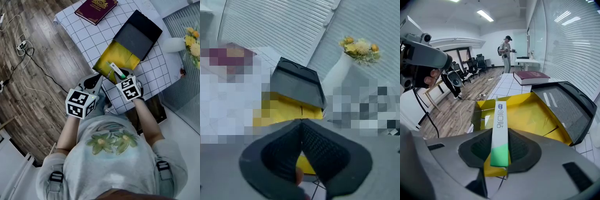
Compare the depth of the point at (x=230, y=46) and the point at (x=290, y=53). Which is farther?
point at (x=290, y=53)
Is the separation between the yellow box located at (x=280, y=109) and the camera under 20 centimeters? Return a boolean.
false
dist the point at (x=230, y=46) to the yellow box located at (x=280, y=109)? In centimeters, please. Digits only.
37.1
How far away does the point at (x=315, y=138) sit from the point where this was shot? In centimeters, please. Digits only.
9.5
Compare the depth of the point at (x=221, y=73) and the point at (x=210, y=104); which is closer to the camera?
point at (x=210, y=104)
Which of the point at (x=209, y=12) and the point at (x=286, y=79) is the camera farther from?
point at (x=209, y=12)
